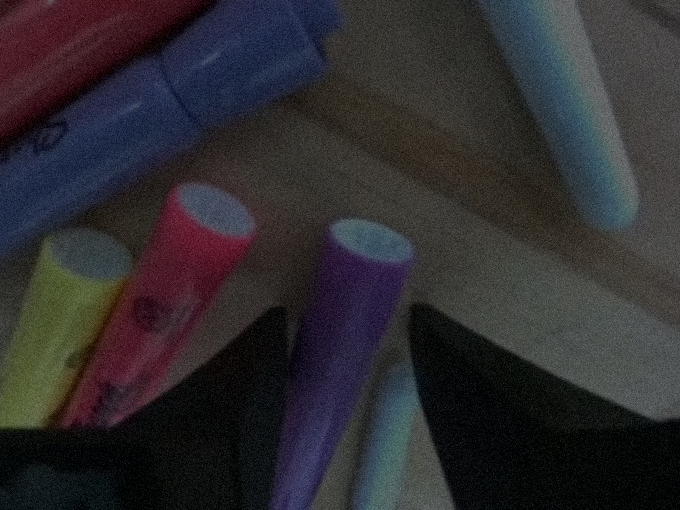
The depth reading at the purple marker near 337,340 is 0.091 m.
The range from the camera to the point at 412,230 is 0.097 m.
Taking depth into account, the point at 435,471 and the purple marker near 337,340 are 0.068 m apart.
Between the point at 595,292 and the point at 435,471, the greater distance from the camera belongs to the point at 435,471.
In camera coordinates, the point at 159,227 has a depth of 0.086 m.
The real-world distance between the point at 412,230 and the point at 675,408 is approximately 0.082 m.
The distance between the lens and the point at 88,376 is 0.102 m.
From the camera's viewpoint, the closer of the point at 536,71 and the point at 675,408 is the point at 536,71.
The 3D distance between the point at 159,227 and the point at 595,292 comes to 0.092 m.
